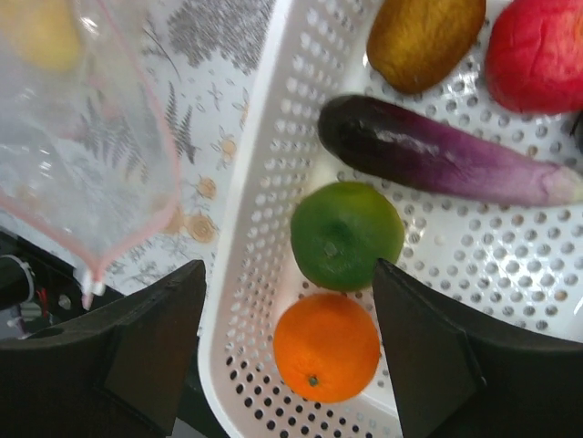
The horizontal direction the white basket at 511,262 must move in the image to reach the orange at 326,344 is left.
For the white basket at 511,262 to get to the purple eggplant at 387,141, it must be dragged across the image to the left.
The way the orange at 326,344 must go, vertically in the frame, to land at the white basket at 511,262 is up.
